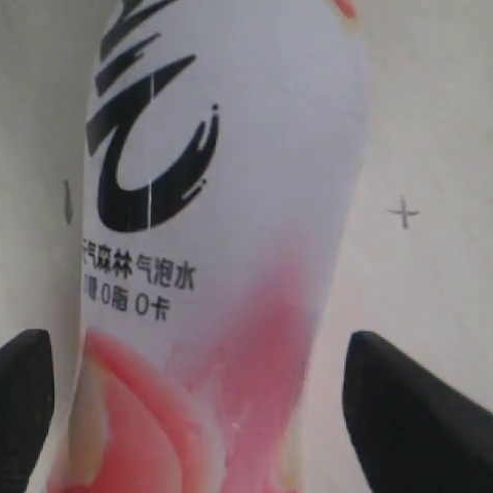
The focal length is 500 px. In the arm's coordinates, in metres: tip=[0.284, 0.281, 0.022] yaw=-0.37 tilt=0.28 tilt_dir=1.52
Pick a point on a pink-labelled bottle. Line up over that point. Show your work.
Pink-labelled bottle: at (230, 103)
Where the gripper would land: (195, 361)
Gap right in the image ≈ 0.007 m
Gap up in the image ≈ 0.057 m
Image right, in the arm's axes = (cos(yaw), sin(yaw)) = (cos(-0.37), sin(-0.37)) = (0.932, -0.362)
Image up, in the arm's axes = (-sin(yaw), cos(yaw)) = (0.362, 0.932)
Move = gap right × image right + gap up × image up = 0.007 × (0.932, -0.362) + 0.057 × (0.362, 0.932) = (0.027, 0.051) m
Target = tip + move = (0.284, 0.281) + (0.027, 0.051) = (0.311, 0.332) m
Distance to move = √(0.027² + 0.051²) = 0.058 m
Lined up to begin with (within 0.02 m)? 0.058 ≥ 0.02, so no
